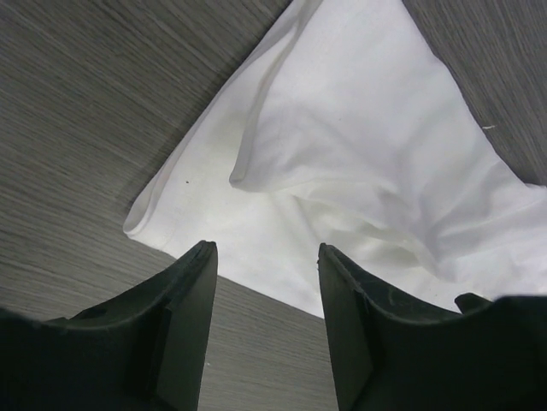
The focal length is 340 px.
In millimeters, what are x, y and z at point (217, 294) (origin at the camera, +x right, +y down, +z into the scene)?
(-42, 64, 245)

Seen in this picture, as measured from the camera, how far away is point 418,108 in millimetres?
235

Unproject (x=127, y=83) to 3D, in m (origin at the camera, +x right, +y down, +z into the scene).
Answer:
(-0.072, -0.061, 0.164)

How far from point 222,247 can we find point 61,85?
12.5 centimetres

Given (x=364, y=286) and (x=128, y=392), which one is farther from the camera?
(x=364, y=286)

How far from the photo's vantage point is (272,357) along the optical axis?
30.1cm

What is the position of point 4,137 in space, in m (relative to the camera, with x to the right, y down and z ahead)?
(-0.126, -0.033, 0.155)

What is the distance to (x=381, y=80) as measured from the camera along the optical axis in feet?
0.710

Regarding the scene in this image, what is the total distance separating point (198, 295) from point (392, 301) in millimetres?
59

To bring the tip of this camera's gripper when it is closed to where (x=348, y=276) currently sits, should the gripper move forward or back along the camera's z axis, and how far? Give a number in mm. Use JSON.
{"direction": "back", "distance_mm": 50}

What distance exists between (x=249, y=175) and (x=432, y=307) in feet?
0.382

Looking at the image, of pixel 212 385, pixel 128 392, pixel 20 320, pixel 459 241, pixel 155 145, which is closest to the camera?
pixel 20 320

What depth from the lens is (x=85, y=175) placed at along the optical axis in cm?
17.6

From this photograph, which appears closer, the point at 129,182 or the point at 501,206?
the point at 129,182

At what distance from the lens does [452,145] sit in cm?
26.2

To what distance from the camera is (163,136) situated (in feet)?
0.597

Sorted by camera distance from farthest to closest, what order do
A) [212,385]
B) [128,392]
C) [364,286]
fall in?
[212,385]
[364,286]
[128,392]

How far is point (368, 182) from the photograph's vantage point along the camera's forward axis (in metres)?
0.239

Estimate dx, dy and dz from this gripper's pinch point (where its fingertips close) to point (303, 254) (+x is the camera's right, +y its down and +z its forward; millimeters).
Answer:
(25, 16, 97)

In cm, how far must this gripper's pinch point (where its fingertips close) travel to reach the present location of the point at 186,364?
6.6

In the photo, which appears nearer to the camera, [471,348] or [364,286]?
[471,348]

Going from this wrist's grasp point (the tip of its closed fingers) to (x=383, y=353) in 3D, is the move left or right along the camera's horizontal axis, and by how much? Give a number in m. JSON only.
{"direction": "right", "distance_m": 0.024}

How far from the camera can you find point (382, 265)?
0.291 m

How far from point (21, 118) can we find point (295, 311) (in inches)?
8.98

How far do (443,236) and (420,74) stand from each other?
15.0cm

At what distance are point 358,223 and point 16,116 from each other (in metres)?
0.214

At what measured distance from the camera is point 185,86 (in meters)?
0.175
